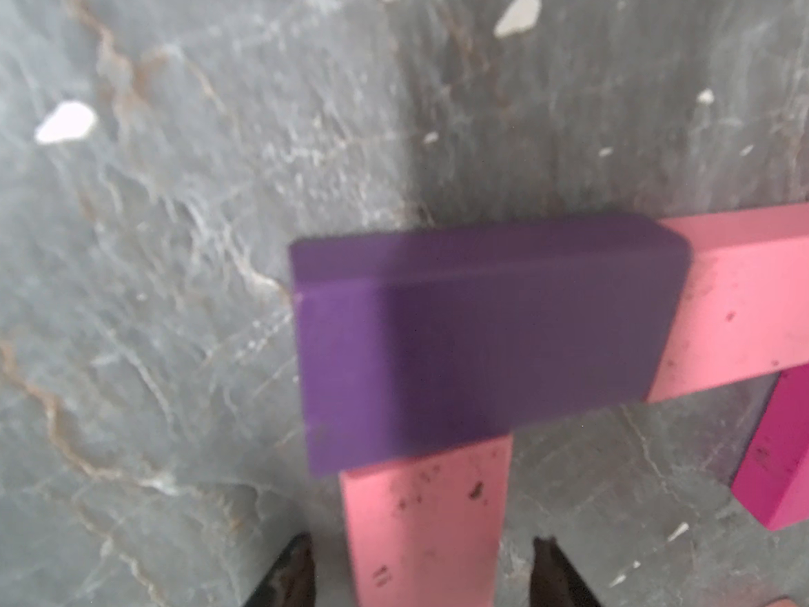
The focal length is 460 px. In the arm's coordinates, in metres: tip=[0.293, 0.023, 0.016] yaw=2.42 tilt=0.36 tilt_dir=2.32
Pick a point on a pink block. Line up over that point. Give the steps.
Pink block: at (425, 563)
Going straight down, the gripper lands at: (431, 561)
Error right in the picture ~ -0.004 m
Error up in the picture ~ 0.012 m
Picture right, in the arm's axes = (cos(yaw), sin(yaw)) = (cos(2.42), sin(2.42)) = (-0.751, 0.661)
Picture up, in the arm's axes = (-sin(yaw), cos(yaw)) = (-0.661, -0.751)
Move = error right * picture right + error up * picture up = -0.004 * (-0.751, 0.661) + 0.012 * (-0.661, -0.751) = (-0.005, -0.012) m
New position = tip + move = (0.293, 0.023) + (-0.005, -0.012) = (0.288, 0.011) m
Length of the move = sqrt((-0.005)**2 + (-0.012)**2) = 0.013 m
Lined up to begin with (within 0.02 m)? 0.013 < 0.02, so yes
